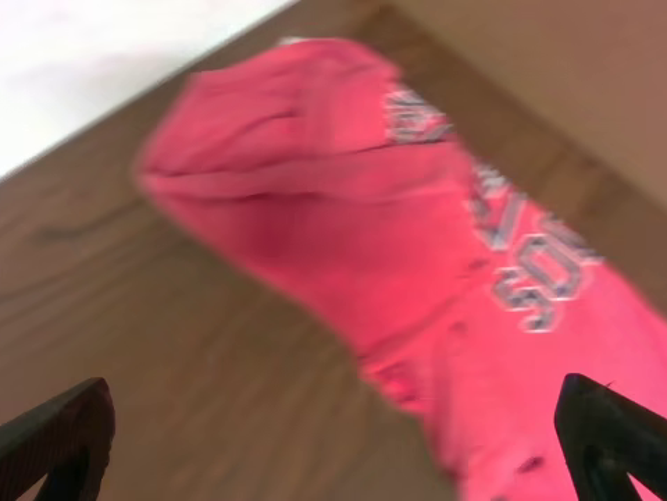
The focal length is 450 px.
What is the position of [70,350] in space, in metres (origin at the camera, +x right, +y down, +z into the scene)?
(-0.186, 0.070, 0.316)

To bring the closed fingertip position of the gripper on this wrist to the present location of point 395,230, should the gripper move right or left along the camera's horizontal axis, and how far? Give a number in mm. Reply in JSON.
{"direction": "right", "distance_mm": 46}

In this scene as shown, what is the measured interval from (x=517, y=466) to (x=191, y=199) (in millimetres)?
294

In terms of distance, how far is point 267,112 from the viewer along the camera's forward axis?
381 millimetres

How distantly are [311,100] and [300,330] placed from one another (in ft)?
0.63

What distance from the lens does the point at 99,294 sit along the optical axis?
1.089 ft

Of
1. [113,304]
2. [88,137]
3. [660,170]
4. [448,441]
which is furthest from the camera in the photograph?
[88,137]

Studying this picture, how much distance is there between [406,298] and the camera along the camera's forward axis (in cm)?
31.5

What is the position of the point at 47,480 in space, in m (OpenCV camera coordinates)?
(-0.054, 0.043, 0.084)

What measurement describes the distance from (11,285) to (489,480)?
359 millimetres

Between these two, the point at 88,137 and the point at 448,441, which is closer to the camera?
the point at 448,441

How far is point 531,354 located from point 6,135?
0.42 metres

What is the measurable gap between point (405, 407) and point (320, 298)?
0.305ft

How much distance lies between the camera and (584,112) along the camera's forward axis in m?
0.37

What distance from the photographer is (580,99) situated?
368 millimetres

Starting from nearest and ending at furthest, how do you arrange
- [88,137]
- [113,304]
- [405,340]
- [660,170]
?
[405,340] < [113,304] < [660,170] < [88,137]

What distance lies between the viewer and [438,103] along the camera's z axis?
397 mm

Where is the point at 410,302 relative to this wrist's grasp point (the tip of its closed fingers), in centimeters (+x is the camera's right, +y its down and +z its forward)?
(5.4, 0.2, 21.9)

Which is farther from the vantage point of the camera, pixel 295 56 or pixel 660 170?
pixel 295 56

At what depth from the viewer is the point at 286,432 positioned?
0.963 feet

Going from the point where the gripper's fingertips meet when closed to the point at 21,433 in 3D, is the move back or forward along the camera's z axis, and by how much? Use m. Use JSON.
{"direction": "back", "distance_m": 0.023}

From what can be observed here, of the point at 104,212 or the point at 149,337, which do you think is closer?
the point at 149,337

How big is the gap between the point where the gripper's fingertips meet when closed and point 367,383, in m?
0.22

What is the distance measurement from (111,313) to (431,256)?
0.23 meters

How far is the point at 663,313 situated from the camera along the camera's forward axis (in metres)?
0.32

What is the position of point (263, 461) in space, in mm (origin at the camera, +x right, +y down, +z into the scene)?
(-45, 134, 287)

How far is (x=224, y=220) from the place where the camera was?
1.143 ft
